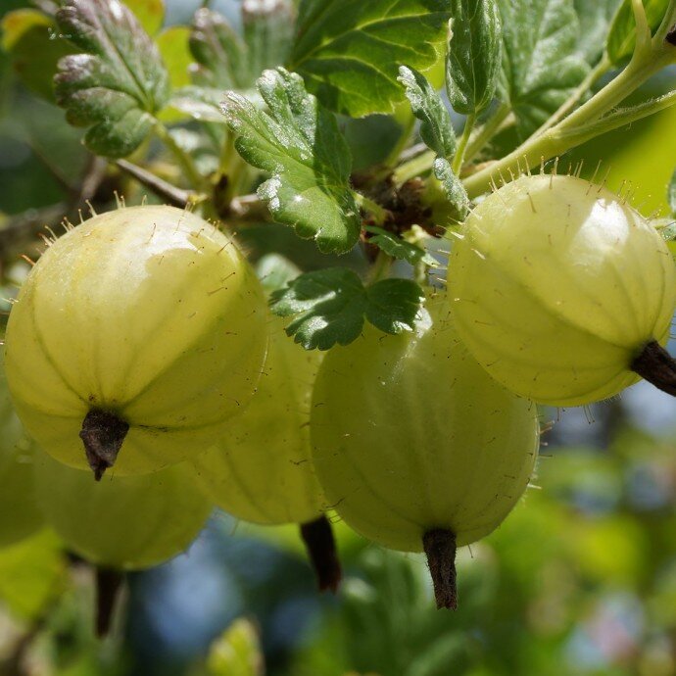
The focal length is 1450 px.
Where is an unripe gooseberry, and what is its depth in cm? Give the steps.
Position in the image: (419, 441)
Opposite edges: (369, 329), (455, 605)
Apparent size = sqrt((455 - 369)**2 + (605 - 329)**2) = 289 px
True size ~ 2.3 cm
Distance = focal length * true size / apparent size = 1450 * 2.3 / 289 = 11.5 cm
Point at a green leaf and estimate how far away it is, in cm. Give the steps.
Position in the image: (299, 160)
Opposite edges: (258, 81), (344, 252)
Apparent size = sqrt((344 - 258)**2 + (252 - 81)**2) = 191 px
True size ~ 1.6 cm
Distance = focal length * true size / apparent size = 1450 * 1.6 / 191 = 12.1 cm
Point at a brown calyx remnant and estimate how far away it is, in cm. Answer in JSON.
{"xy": [442, 565], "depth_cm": 11.3}
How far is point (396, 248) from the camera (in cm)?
11.8
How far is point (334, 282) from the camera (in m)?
0.121
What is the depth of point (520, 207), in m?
0.110
